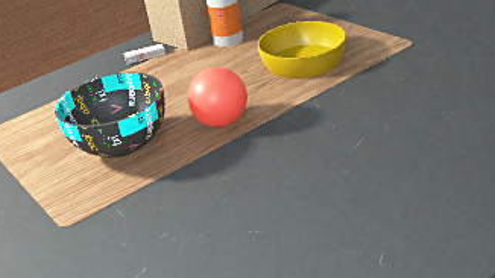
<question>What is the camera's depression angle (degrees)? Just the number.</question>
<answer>32</answer>
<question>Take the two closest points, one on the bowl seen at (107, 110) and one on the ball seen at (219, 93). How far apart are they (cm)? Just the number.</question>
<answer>2.6</answer>
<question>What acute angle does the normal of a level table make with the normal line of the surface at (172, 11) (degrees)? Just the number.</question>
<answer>89</answer>
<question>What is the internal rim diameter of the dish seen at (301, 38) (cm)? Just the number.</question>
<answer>10.7</answer>
